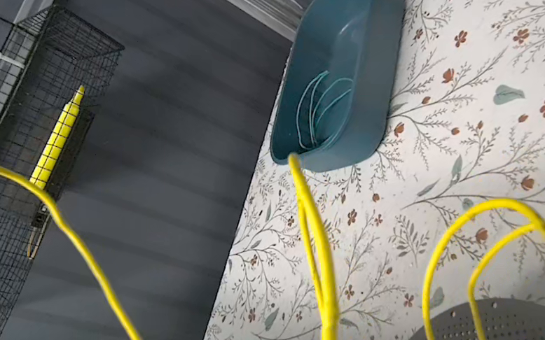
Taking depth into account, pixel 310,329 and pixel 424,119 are 24.5 cm apart.
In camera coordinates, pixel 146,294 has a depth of 75.8 cm.
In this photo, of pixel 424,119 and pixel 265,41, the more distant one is pixel 265,41.
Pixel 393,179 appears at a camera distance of 48.2 cm.
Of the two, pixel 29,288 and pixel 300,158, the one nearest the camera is pixel 300,158.
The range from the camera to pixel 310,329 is 51.8 cm.
